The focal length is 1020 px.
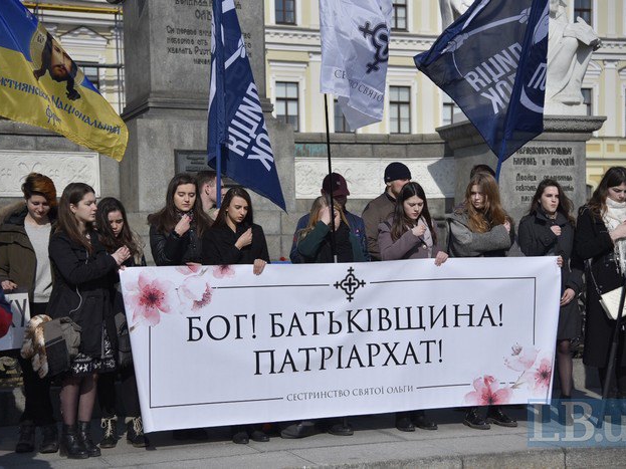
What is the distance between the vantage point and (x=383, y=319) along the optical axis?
7183 mm

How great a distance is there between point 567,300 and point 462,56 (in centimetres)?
204

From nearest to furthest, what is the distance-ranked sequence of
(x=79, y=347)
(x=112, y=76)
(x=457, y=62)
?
(x=79, y=347), (x=457, y=62), (x=112, y=76)

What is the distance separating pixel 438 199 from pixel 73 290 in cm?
926

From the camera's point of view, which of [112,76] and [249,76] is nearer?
[249,76]

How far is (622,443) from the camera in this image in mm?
6916

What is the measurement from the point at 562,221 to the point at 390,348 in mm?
1870

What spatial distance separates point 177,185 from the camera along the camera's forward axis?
24.0 ft

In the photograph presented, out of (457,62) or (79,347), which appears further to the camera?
(457,62)

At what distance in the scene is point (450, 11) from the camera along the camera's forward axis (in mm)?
15511

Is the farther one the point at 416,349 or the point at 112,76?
the point at 112,76

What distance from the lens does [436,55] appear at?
7815mm

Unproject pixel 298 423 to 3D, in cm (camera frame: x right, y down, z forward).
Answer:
(-10, 132, 717)

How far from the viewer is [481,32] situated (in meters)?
7.81

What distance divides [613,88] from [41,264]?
162 feet

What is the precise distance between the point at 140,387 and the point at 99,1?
3582 cm

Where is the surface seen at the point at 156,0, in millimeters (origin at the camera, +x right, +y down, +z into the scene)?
(-1764, -2635, 11550)

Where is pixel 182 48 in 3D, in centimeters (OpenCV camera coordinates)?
(-149, -212, 1170)

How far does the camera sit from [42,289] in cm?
720

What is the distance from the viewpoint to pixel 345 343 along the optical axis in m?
7.09

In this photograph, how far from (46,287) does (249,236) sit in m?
1.49

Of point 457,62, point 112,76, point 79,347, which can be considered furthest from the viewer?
point 112,76

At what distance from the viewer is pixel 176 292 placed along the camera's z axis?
22.1 ft
